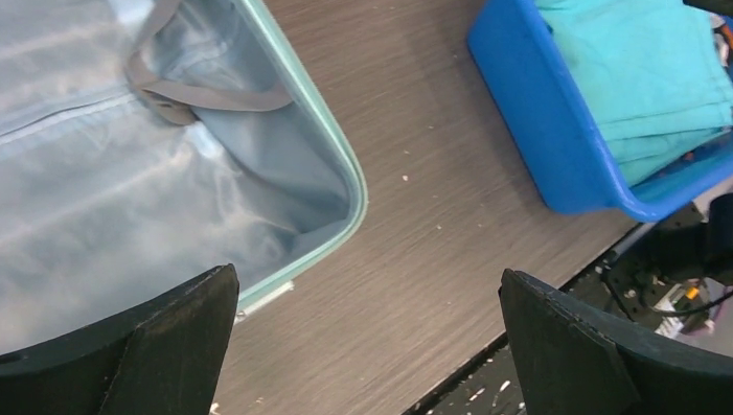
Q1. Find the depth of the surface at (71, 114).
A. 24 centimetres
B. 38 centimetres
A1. B. 38 centimetres

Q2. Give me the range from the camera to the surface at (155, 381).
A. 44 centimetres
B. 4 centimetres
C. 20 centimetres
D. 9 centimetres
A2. D. 9 centimetres

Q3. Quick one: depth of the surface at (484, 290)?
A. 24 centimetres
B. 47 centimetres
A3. B. 47 centimetres

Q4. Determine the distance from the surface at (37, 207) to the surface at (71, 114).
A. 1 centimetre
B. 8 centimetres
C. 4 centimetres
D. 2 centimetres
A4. B. 8 centimetres

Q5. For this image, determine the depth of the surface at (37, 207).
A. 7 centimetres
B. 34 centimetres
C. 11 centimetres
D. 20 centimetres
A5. B. 34 centimetres

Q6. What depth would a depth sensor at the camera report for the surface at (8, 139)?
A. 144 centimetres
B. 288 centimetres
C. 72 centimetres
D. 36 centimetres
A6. D. 36 centimetres

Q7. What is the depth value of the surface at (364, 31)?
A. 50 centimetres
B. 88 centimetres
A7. A. 50 centimetres

